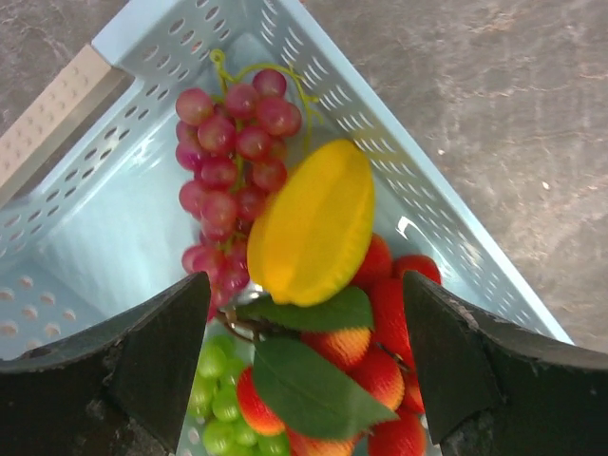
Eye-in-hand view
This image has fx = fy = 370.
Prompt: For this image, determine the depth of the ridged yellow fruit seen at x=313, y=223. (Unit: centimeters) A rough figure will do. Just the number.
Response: 17

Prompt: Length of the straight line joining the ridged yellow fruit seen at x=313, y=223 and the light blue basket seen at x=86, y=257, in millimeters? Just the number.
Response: 152

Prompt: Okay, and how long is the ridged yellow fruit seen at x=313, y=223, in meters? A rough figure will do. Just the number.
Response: 0.09

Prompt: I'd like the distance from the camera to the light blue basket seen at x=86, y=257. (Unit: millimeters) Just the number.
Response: 229

